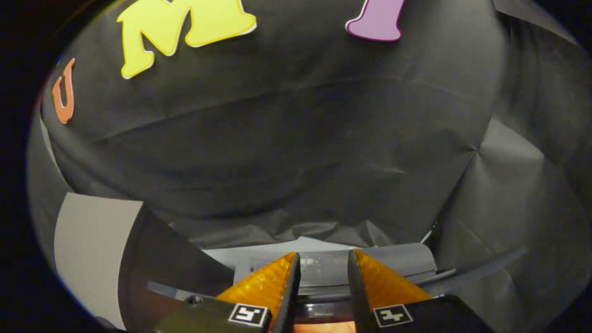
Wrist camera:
How much distance separates the camera from point (165, 133)? Reply in plain English.
=> Point (165, 133) sits about 49.6cm away.
Say which is more distant from the camera: point (290, 193) or point (164, 148). Reply in plain English.
=> Point (290, 193) is the more distant one.
In three-dimensional space, how far apart are point (201, 76) and point (290, 193)? Reply in plain English.
=> It's about 53.4cm.
